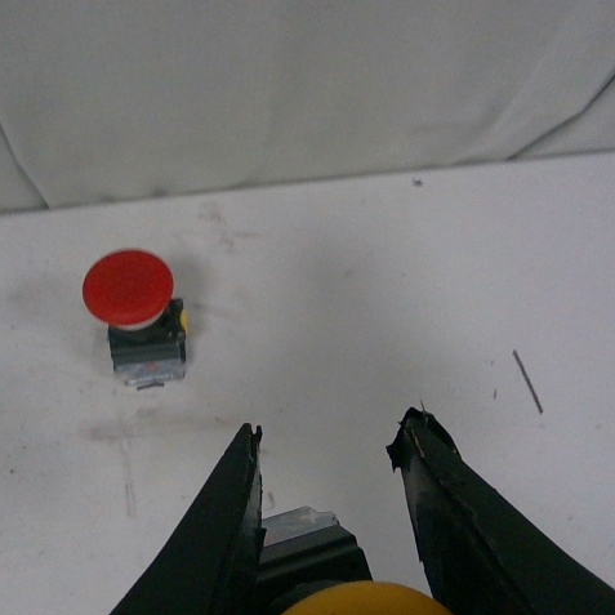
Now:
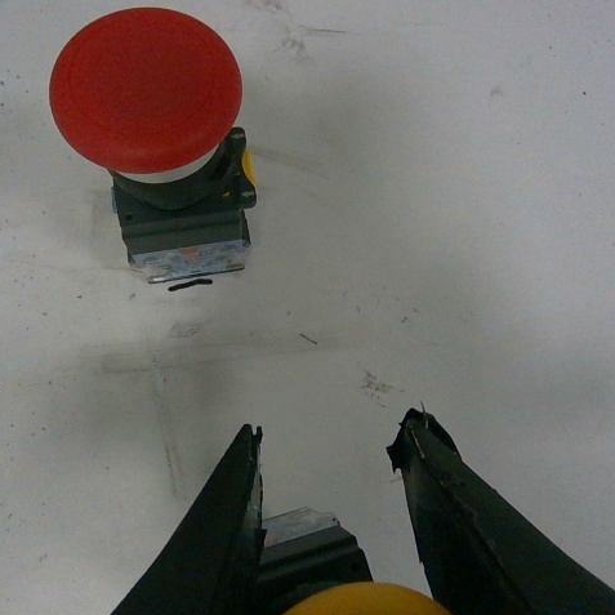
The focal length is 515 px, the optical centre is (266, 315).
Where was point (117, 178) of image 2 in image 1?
[111, 326]
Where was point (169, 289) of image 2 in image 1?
[137, 388]
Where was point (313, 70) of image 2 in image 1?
[237, 258]
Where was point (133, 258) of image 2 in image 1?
[116, 368]
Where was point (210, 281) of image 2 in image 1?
[162, 384]
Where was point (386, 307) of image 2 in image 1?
[270, 403]
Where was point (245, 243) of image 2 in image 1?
[182, 361]
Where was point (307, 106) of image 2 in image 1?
[231, 280]
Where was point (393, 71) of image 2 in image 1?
[286, 260]
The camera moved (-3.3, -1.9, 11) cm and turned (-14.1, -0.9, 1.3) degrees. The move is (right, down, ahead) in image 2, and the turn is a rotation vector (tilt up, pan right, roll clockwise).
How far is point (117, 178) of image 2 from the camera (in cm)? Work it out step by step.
Match in image 1: (111, 326)
Lens distortion: small
Corrected for the turn = (111, 326) rotated by (14.1, 0.9, -1.3) degrees = (115, 201)
Shift in y = 201 − 178 = 23 px
Pixels from centre = 201 − 315 = -114 px
Depth = (focal length × move down − pixels from centre × move ahead) / shift = (515 × (-1.9) − (-114) × 11) / 23 = (-978.5 − (-1254)) / 23 = 275.5 / 23 = 12.0 cm
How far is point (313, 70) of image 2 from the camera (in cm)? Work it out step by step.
Match in image 1: (237, 258)
Lens distortion: small
Corrected for the turn = (237, 258) rotated by (14.1, 0.9, -1.3) degrees = (241, 124)
Shift in x = 241 − 313 = -72 px
Pixels from centre = 241 − 266 = -25 px
Depth = (focal length × move right − pixels from centre × move ahead) / shift = (515 × (-3.3) − (-25) × 11) / (-72) = (-1699.5 − (-275)) / (-72) = -1424.5 / (-72) = 19.8 cm
